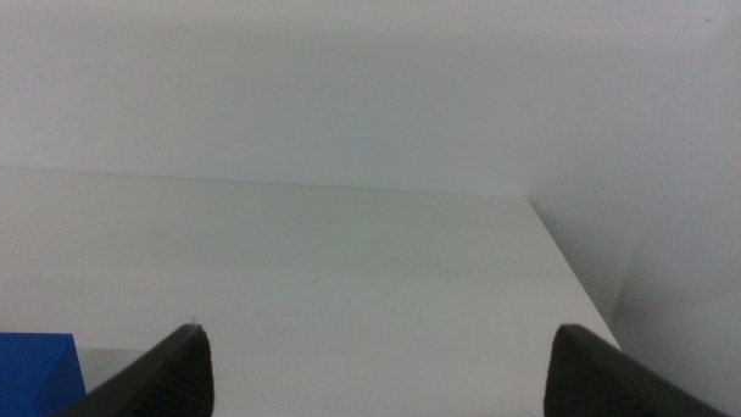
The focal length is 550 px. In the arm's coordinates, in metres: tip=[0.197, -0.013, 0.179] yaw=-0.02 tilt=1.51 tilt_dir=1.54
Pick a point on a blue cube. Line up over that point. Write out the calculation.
Blue cube: pixel (21, 381)
Where the gripper would land: below the image
Gap right in the image ≈ -0.165 m
Gap up in the image ≈ 0.125 m
Image right, in the arm's axes = (cos(yaw), sin(yaw)) = (cos(-0.02), sin(-0.02)) = (1.000, -0.020)
Image up, in the arm's axes = (-sin(yaw), cos(yaw)) = (0.020, 1.000)
Move = gap right * image right + gap up * image up = -0.165 * (1.000, -0.020) + 0.125 * (0.020, 1.000) = (-0.163, 0.128) m
New position = tip + move = (0.197, -0.013) + (-0.163, 0.128) = (0.034, 0.115) m
Distance to move = sqrt((-0.163)^2 + 0.128^2) = 0.207 m
Lined up already (within 0.02 m)? 0.207 >= 0.02, so no
